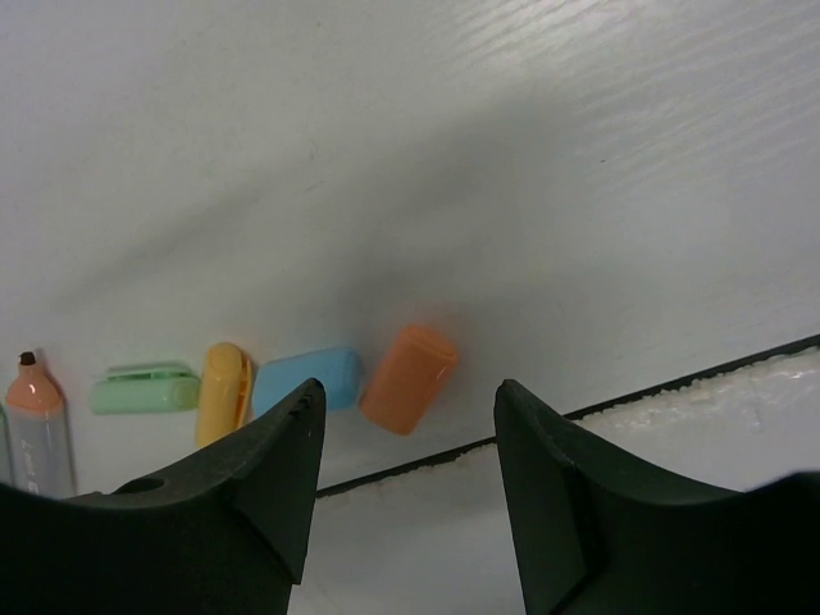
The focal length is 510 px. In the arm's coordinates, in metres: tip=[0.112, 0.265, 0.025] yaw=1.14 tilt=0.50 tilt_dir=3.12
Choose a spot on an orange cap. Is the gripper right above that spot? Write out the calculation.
Orange cap: at (414, 372)
Spot straight below the gripper: (429, 345)
Offset right in the picture ≈ -0.005 m
Offset up in the picture ≈ -0.010 m
Picture right, in the arm's axes = (cos(yaw), sin(yaw)) = (cos(1.14), sin(1.14)) = (0.418, 0.909)
Picture up, in the arm's axes = (-sin(yaw), cos(yaw)) = (-0.909, 0.418)
Move = offset right × picture right + offset up × picture up = -0.005 × (0.418, 0.909) + (-0.010) × (-0.909, 0.418) = (0.007, -0.009) m
Target = tip + move = (0.112, 0.265) + (0.007, -0.009) = (0.119, 0.256) m
Length of the move = √(0.007² + (-0.009)²) = 0.011 m
Lined up (within 0.02 m)? 0.011 < 0.02, so yes
